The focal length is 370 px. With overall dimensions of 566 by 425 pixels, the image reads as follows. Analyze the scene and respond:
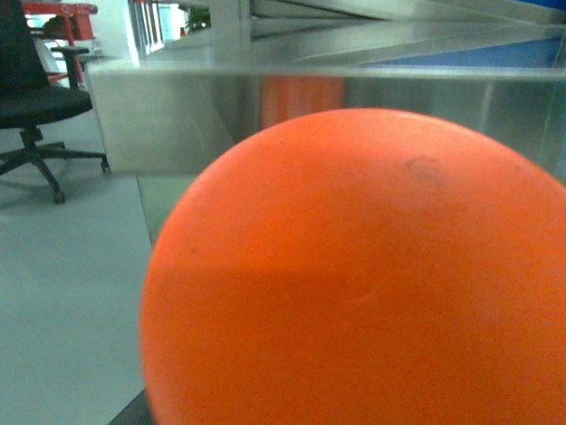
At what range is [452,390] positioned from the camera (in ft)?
0.165

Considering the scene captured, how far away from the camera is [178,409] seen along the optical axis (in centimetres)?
5.5

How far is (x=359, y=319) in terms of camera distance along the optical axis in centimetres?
5.5

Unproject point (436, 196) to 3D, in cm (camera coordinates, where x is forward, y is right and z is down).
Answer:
(6.2, 2.6, -0.3)

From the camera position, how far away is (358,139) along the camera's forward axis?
0.071 m

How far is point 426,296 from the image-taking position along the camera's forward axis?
0.055 metres

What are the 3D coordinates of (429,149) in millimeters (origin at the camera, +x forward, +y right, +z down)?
(67, 27, -12)

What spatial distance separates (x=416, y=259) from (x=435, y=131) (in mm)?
28

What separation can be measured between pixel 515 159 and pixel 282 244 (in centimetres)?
4.6

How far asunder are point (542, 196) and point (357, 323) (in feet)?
0.130

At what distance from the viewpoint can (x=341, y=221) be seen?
0.061 m

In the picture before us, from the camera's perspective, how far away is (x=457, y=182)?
63mm

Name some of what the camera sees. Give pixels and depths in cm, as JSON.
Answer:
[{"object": "orange ball", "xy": [364, 277], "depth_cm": 5.7}]

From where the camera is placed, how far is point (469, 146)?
6.8 cm
